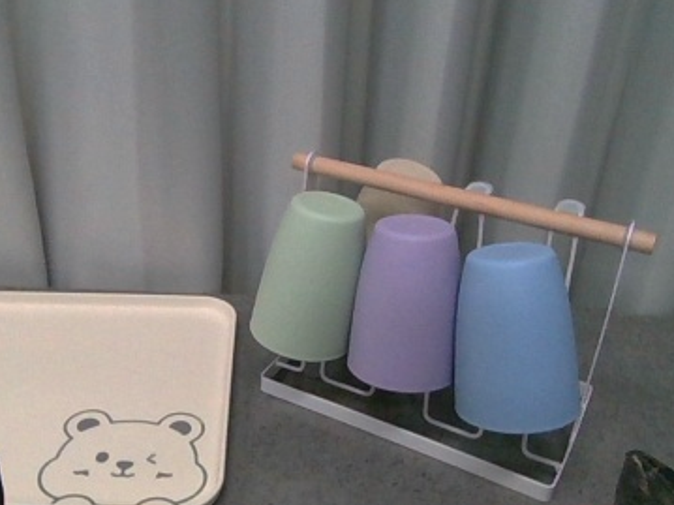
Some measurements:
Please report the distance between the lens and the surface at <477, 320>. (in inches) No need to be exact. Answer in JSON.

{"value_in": 19}

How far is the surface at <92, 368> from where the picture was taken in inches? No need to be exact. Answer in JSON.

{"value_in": 24}

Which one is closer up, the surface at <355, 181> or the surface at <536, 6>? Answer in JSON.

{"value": "surface at <355, 181>"}

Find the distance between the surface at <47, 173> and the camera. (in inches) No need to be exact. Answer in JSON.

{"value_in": 27}

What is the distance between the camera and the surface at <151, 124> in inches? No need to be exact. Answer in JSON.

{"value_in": 25}

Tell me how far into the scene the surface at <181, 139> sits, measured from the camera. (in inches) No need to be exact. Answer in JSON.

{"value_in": 26}

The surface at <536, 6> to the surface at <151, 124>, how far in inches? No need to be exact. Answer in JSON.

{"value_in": 13}

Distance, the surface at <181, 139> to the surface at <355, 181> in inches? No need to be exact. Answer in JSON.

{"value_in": 8}

